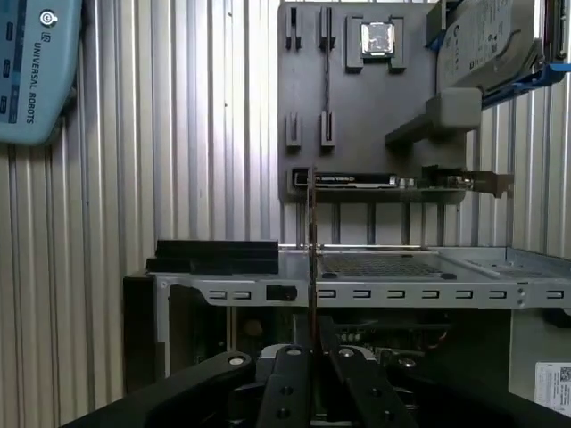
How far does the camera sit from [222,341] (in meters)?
0.38

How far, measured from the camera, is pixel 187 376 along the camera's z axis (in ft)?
0.31

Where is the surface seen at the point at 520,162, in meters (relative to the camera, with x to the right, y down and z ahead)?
(0.263, -0.062, 0.391)

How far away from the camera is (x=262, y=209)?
0.39m

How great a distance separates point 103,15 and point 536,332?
49.4cm

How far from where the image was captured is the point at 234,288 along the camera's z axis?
22.0 centimetres

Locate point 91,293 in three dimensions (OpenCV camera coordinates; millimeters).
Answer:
(-216, 85, 389)

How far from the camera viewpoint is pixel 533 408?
81 mm

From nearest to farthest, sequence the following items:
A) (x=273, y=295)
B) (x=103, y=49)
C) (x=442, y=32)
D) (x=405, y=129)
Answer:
(x=273, y=295), (x=405, y=129), (x=442, y=32), (x=103, y=49)

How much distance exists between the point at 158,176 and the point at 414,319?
0.29 meters

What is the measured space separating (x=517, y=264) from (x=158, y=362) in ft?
1.15

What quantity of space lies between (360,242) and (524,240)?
0.610 ft

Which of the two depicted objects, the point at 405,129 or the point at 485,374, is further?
the point at 405,129

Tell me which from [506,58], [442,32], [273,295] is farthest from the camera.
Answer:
[442,32]

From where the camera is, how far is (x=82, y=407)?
0.39 metres

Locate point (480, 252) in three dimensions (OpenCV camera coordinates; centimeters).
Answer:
(21.5, 3.9, 38.7)

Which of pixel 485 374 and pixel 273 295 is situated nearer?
pixel 273 295

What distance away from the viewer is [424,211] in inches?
15.49

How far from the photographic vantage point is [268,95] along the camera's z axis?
383 mm

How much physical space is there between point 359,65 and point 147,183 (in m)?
0.26

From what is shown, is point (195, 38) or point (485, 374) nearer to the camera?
point (485, 374)

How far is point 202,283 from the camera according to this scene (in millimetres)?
220

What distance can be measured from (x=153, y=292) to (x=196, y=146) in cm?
20.3
